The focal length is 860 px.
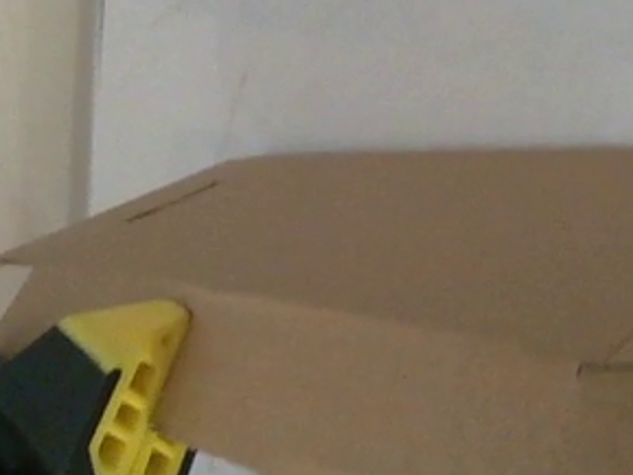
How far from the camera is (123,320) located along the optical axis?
28.9cm

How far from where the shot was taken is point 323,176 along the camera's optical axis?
17.12 inches

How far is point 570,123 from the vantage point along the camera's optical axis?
0.366m

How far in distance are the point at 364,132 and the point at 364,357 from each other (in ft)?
0.821

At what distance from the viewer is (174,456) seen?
0.948ft

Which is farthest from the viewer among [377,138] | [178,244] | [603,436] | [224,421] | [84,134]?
[84,134]

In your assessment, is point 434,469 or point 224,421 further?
point 224,421

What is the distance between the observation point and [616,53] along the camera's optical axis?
34.7 cm

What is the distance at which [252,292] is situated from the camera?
0.926 ft

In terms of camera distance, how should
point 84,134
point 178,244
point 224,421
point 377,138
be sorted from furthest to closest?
point 84,134 > point 377,138 > point 178,244 > point 224,421

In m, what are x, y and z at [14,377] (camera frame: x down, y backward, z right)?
(0.045, -0.287, -0.097)

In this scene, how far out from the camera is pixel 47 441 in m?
0.266

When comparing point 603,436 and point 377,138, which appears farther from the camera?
point 377,138

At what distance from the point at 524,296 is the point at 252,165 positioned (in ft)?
1.027

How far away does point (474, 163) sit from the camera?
38.7 centimetres

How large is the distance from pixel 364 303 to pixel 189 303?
2.98 inches

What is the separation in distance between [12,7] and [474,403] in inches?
25.97

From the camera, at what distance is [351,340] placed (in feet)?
0.786

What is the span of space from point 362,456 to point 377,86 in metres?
0.275

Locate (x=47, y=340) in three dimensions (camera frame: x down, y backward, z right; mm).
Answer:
(33, -289, -87)

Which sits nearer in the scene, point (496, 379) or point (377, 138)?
point (496, 379)

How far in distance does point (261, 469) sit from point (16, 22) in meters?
0.614

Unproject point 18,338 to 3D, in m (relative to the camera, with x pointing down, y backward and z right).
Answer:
(0.041, -0.363, -0.121)
